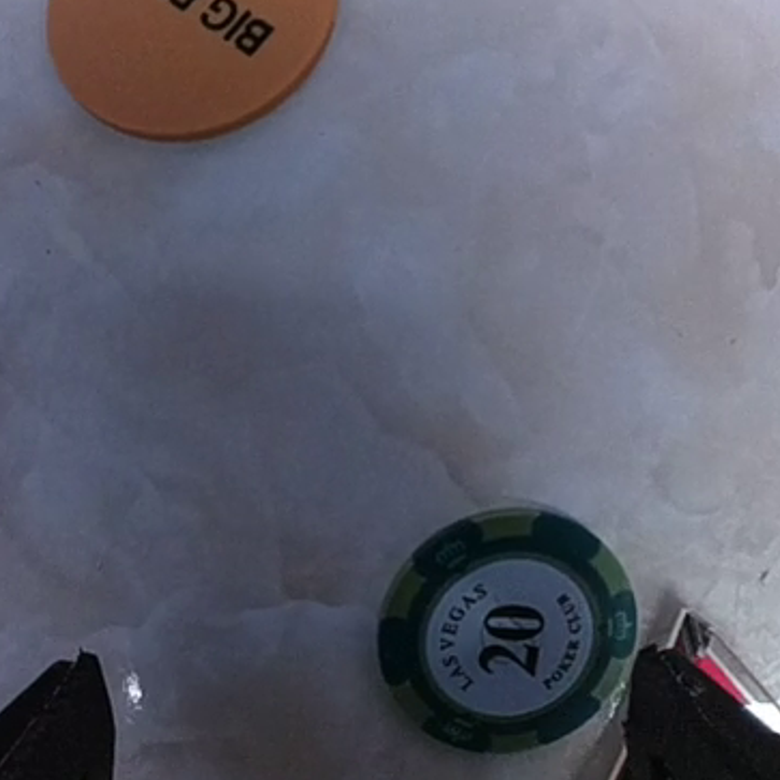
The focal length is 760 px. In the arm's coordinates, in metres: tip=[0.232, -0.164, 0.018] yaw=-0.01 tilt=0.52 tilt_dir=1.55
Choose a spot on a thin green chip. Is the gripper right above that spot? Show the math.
Thin green chip: at (510, 613)
Where the gripper would land: (365, 663)
Error right in the image ~ 0.022 m
Error up in the image ~ 0.008 m
Image right, in the arm's axes = (cos(yaw), sin(yaw)) = (cos(-0.01), sin(-0.01)) = (1.000, -0.010)
Image up, in the arm's axes = (-sin(yaw), cos(yaw)) = (0.010, 1.000)
Move = error right * image right + error up * image up = 0.022 * (1.000, -0.010) + 0.008 * (0.010, 1.000) = (0.022, 0.008) m
New position = tip + move = (0.232, -0.164) + (0.022, 0.008) = (0.254, -0.156) m
Length of the move = sqrt(0.022**2 + 0.008**2) = 0.023 m
Lined up (within 0.02 m)? 0.023 >= 0.02, so no
